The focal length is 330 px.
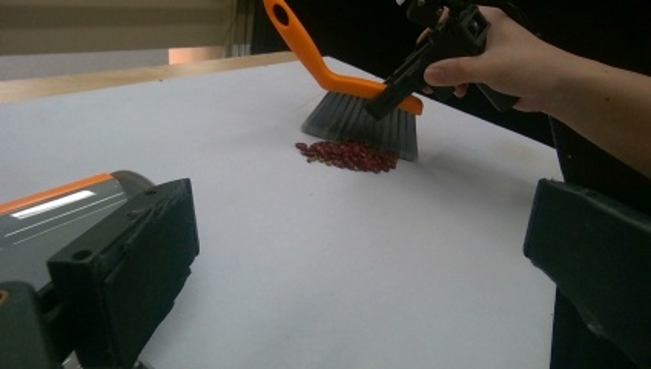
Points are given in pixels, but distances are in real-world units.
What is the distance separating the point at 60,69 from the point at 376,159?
59.75 inches

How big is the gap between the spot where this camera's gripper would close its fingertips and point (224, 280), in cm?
13.9

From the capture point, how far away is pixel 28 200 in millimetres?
225

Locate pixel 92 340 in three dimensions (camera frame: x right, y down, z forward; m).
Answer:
(-0.039, 0.026, 0.056)

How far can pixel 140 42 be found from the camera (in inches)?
58.65

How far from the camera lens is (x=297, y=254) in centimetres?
24.5

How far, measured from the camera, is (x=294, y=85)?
54.1 centimetres

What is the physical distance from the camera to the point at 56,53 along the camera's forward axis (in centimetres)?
127.1

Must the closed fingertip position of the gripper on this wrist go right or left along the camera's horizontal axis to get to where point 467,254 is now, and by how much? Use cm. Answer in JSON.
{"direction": "right", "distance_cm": 11.2}

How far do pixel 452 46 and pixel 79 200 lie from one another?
328 mm

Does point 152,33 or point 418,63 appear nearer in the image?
point 418,63

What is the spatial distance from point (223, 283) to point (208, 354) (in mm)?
46

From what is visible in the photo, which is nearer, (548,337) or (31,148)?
(548,337)

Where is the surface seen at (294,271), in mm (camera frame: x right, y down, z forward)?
(-22, 60, 231)

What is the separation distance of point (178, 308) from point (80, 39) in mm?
1566

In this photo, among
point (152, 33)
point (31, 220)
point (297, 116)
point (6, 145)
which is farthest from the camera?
point (152, 33)

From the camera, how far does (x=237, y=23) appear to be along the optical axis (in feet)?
5.864

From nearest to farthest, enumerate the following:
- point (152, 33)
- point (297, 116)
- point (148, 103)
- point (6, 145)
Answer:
1. point (6, 145)
2. point (148, 103)
3. point (297, 116)
4. point (152, 33)

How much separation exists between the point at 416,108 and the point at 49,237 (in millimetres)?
342

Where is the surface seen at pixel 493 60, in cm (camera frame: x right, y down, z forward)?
(15.3, -11.3, 30.2)

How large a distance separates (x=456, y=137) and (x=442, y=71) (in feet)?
0.732

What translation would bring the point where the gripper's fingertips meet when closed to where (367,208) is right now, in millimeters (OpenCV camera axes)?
(29, 20, 197)

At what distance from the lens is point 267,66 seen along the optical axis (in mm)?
591

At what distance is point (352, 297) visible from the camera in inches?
8.80

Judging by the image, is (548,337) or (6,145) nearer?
(548,337)

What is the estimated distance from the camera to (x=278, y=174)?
323 millimetres

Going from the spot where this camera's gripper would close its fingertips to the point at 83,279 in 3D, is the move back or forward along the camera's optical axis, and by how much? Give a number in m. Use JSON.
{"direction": "back", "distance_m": 0.059}
